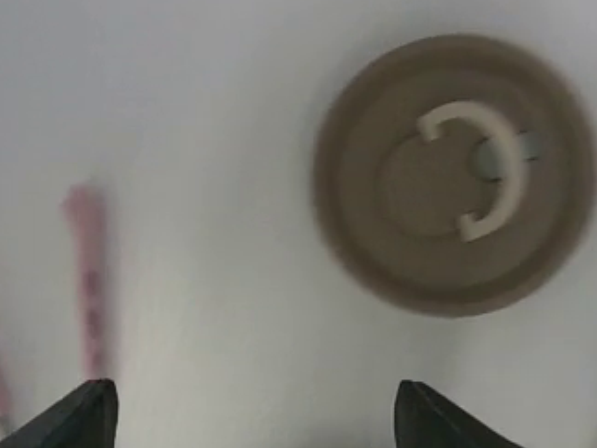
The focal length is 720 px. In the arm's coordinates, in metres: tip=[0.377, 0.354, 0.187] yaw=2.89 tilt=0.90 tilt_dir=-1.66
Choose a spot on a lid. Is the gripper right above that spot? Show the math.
Lid: pixel (452, 183)
Spot straight below the gripper: (335, 352)
Error right in the picture ≈ 0.049 m
Error up in the picture ≈ 0.069 m
Picture right, in the arm's axes = (cos(yaw), sin(yaw)) = (cos(2.89), sin(2.89)) = (-0.969, 0.249)
Picture up, in the arm's axes = (-sin(yaw), cos(yaw)) = (-0.249, -0.969)
Move = error right × picture right + error up × picture up = 0.049 × (-0.969, 0.249) + 0.069 × (-0.249, -0.969) = (-0.065, -0.055) m
Goal = tip + move = (0.377, 0.354) + (-0.065, -0.055) = (0.312, 0.299) m
Distance to move = √((-0.065)² + (-0.055)²) = 0.085 m
Lined up (within 0.02 m)? 0.085 ≥ 0.02, so no
